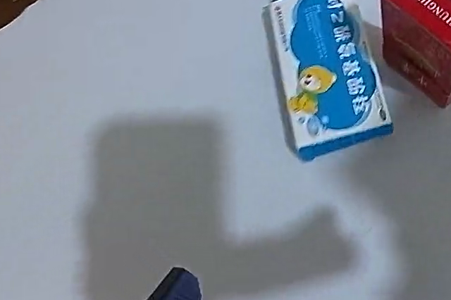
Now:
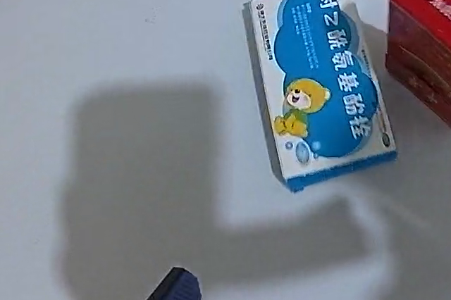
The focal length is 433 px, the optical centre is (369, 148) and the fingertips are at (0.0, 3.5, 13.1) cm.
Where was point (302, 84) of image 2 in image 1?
[313, 70]
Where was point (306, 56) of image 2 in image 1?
[316, 48]
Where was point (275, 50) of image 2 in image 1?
[290, 43]
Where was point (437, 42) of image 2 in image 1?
[418, 26]
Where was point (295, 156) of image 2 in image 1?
[307, 129]
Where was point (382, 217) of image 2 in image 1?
[379, 195]
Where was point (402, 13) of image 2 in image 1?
[391, 5]
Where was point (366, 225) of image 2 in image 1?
[362, 209]
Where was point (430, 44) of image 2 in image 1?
[418, 35]
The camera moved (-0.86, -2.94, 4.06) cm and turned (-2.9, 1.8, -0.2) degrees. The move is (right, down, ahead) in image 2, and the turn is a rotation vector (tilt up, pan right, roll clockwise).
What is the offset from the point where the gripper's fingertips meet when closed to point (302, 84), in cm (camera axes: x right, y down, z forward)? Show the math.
Match in image 1: (313, 70)
Lens distortion: small
Corrected for the turn = (313, 70) rotated by (2.9, -1.8, 0.2) degrees = (299, 47)
Shift in y = 47 - 84 = -37 px
Pixels from centre = 47 - 148 = -101 px
Depth = (focal length * move down - pixels from centre * move ahead) / shift = (433 * (-2.94) - (-101) * 4.06) / (-37) = (-1273.02 - (-410.06)) / (-37) = -862.96 / (-37) = 23.3 cm
Right of the camera = (x - centre x) * depth / focal length = (302 - 369) * 23.3 / 433 = -3.6 cm
Down from the camera = (y - centre y) * depth / focal length = (84 - 148) * 23.3 / 433 = -3.4 cm
From the fingertips = (right, down, depth) - fingertips = (-3.6, -3.4, 23.3) - (0.0, 3.5, 13.1) = (-3.6, -6.9, 10.2) cm
Would closing now pinch that exact spot? no
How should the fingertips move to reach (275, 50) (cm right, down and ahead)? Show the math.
Match in image 1: (290, 43)
Lens distortion: small
Corrected for the turn = (290, 43) rotated by (2.9, -1.8, 0.2) degrees = (275, 18)
Shift in y = 18 - 50 = -32 px
Pixels from centre = 18 - 148 = -130 px
Depth = (focal length * move down - pixels from centre * move ahead) / shift = (433 * (-2.94) - (-130) * 4.06) / (-32) = (-1273.02 - (-527.8)) / (-32) = -745.22 / (-32) = 23.3 cm
Right of the camera ≈ -5.2 cm
Down from the camera ≈ -5.5 cm
From the fingertips = (right, down, depth) - fingertips = (-5.2, -5.5, 23.3) - (0.0, 3.5, 13.1) = (-5.2, -9.0, 10.2) cm
Would closing now pinch that exact spot? no
